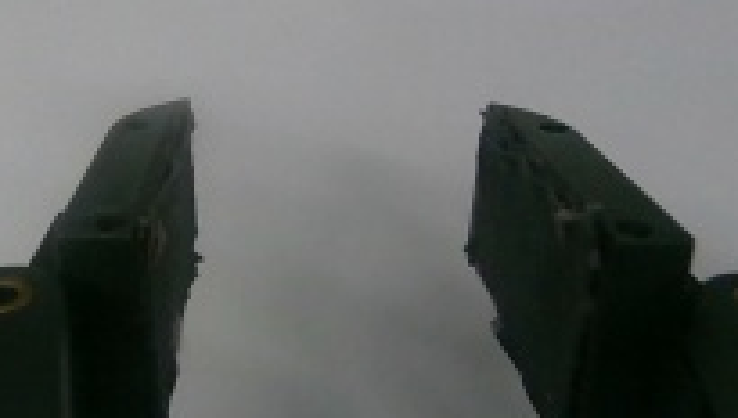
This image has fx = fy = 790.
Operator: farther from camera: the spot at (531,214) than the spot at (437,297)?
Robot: no
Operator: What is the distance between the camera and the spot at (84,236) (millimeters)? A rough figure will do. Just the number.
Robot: 73
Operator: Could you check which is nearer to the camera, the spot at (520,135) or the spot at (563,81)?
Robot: spot at (520,135)
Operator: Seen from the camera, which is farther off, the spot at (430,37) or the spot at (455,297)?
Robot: spot at (430,37)
